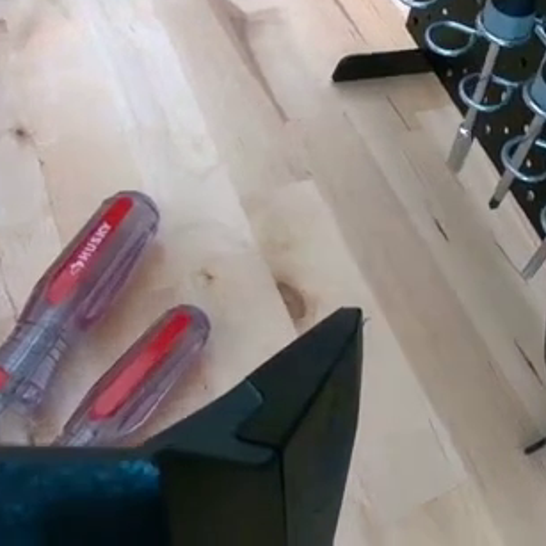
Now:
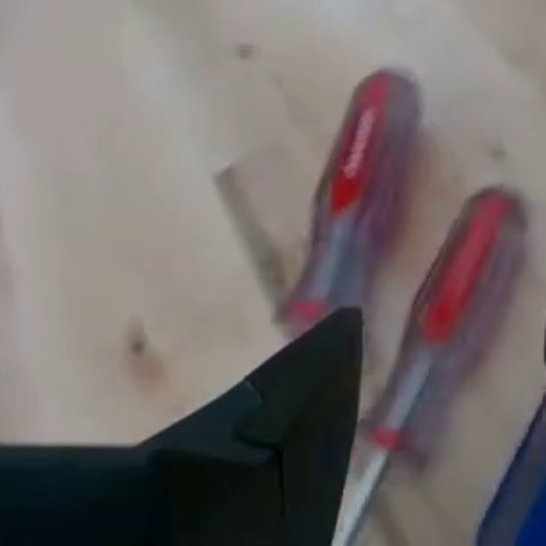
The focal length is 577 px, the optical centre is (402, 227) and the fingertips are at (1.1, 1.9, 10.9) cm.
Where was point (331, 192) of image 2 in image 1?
[52, 284]
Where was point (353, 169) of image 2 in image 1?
[78, 267]
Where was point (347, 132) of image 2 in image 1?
[84, 236]
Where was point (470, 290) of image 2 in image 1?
[140, 385]
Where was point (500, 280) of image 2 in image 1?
[170, 379]
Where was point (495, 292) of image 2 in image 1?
[161, 388]
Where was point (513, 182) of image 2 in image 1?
[208, 304]
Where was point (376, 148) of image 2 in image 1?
[104, 254]
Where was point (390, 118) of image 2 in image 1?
[125, 232]
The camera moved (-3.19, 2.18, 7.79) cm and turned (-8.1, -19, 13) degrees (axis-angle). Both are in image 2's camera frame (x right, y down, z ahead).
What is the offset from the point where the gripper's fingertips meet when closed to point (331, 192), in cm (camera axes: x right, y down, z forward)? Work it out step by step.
Match in image 1: (52, 284)
Lens distortion: small
Corrected for the turn = (52, 284) rotated by (8.1, 19, -13) degrees = (287, 247)
Parallax in y = 247 − 192 = 55 px
Pixels from centre = 247 − 227 = 20 px
Depth = (focal length × move down − pixels from centre × move ahead) / parallax = (577 × 2.18 − 20 × 7.79) / 55 = (1257.86 − 155.8) / 55 = 1102.06 / 55 = 20.0 cm
Right of the camera = (x − centre x) × depth / focal length = (331 − 402) × 20.0 / 577 = -2.5 cm
Down from the camera = (y − centre y) × depth / focal length = (192 − 227) × 20.0 / 577 = -1.2 cm
Offset = (right, down, depth) − fingertips = (-2.5, -1.2, 20.0) − (1.1, 1.9, 10.9) = (-3.6, -3.1, 9.1) cm
Is that point where the fingertips would close? no
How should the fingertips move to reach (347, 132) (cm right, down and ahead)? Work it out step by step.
Match in image 1: (84, 236)
Lens distortion: small
Corrected for the turn = (84, 236) rotated by (8.1, 19, -13) degrees = (301, 201)
Parallax in y = 201 − 132 = 69 px
Pixels from centre = 201 − 227 = -26 px
Depth = (focal length × move down − pixels from centre × move ahead) / parallax = (577 × 2.18 − (-26) × 7.79) / 69 = (1257.86 − (-202.54)) / 69 = 1460.4 / 69 = 21.2 cm
Right of the camera = (x − centre x) × depth / focal length = (347 − 402) × 21.2 / 577 = -2.0 cm
Down from the camera = (y − centre y) × depth / focal length = (132 − 227) × 21.2 / 577 = -3.5 cm
Offset = (right, down, depth) − fingertips = (-2.0, -3.5, 21.2) − (1.1, 1.9, 10.9) = (-3.1, -5.4, 10.3) cm
Is that point where the fingertips would close? no
